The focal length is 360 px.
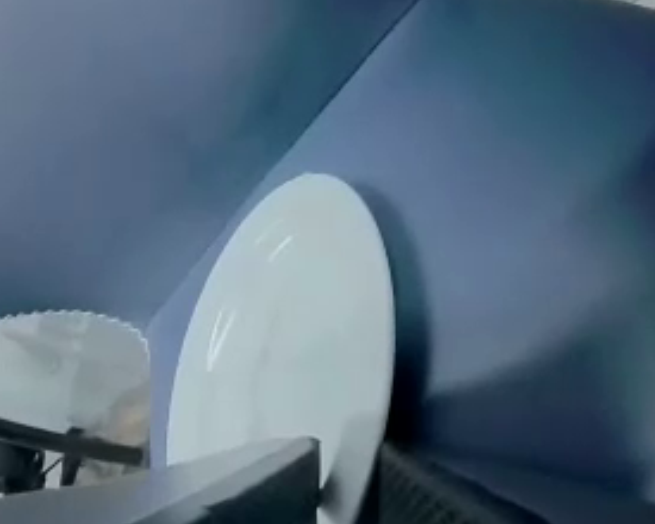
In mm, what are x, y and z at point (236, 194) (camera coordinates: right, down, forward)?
(-62, -46, 242)

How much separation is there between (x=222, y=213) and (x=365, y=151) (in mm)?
120

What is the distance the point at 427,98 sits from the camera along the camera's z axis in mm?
155

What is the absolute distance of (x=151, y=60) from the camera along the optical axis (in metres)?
0.176

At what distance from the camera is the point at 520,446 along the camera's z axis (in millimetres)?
84

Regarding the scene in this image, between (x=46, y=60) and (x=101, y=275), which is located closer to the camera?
(x=46, y=60)

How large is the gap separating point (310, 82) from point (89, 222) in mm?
172

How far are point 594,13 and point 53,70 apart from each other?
0.868 feet

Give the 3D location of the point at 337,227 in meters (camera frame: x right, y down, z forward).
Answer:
(0.004, -0.013, 0.140)

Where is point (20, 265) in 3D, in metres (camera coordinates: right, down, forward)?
(-0.221, 0.002, 0.219)

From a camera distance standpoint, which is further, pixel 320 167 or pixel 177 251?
pixel 177 251

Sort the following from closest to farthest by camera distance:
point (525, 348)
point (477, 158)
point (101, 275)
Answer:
point (525, 348)
point (477, 158)
point (101, 275)

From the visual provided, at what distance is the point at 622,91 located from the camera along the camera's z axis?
92 millimetres

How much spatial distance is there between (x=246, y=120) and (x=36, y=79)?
125 millimetres

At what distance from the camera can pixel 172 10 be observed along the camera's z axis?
0.534 ft

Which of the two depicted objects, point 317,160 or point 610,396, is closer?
point 610,396

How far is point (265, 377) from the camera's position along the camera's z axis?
15.5cm

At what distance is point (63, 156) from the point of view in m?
0.191

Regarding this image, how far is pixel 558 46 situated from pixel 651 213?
8.1 cm

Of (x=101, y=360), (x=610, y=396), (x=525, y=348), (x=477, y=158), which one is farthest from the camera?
(x=101, y=360)

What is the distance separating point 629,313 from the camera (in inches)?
2.99

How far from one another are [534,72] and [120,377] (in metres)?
1.734

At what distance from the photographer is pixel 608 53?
0.099 metres
